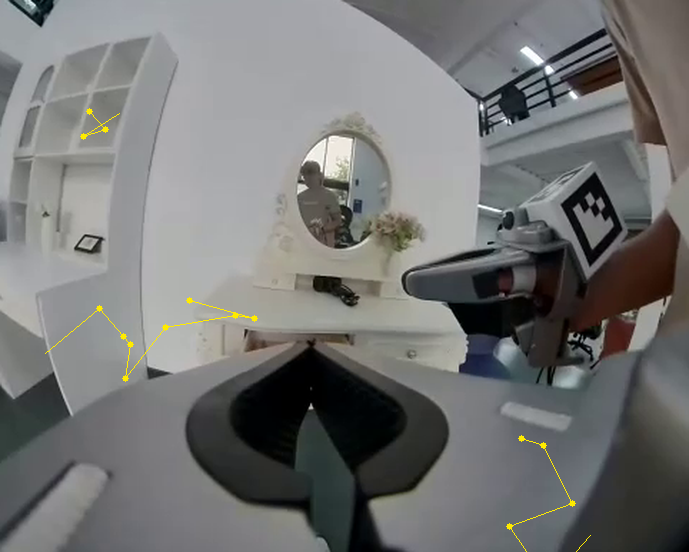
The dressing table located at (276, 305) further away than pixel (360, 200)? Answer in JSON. {"estimate": false}
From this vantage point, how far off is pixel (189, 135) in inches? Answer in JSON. {"estimate_in": 28.6}
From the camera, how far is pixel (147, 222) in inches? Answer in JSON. {"estimate_in": 30.4}
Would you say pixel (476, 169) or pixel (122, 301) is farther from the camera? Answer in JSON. {"estimate": "pixel (476, 169)"}
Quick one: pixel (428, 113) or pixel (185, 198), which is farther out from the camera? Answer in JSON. {"estimate": "pixel (428, 113)"}
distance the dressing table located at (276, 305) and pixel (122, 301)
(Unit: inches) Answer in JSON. {"estimate_in": 30.9}
